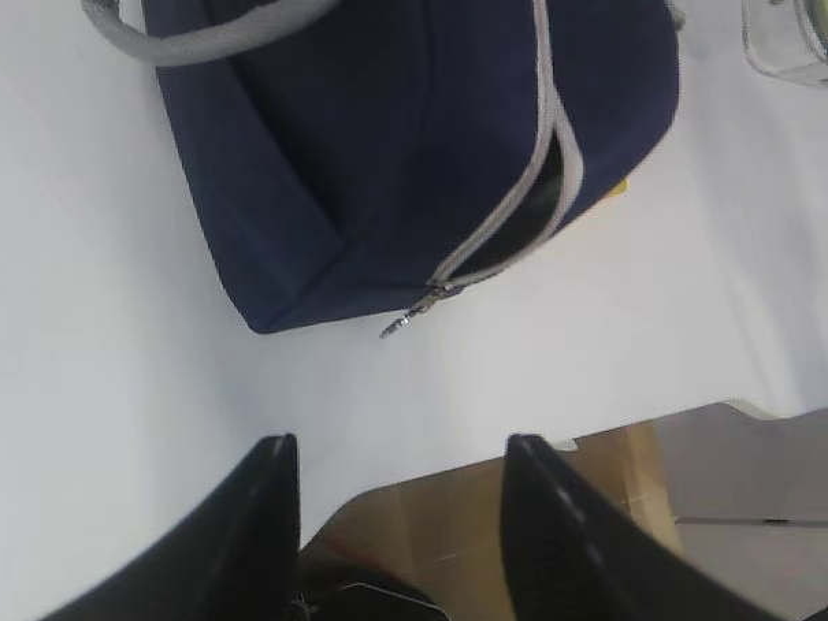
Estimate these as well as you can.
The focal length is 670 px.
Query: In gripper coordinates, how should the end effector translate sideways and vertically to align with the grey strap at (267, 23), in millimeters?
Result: Left 48 millimeters, up 80 millimeters.
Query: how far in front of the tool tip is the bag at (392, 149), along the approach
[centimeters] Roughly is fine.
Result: 14 centimeters.
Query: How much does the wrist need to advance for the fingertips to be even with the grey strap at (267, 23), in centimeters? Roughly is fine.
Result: 17 centimeters.
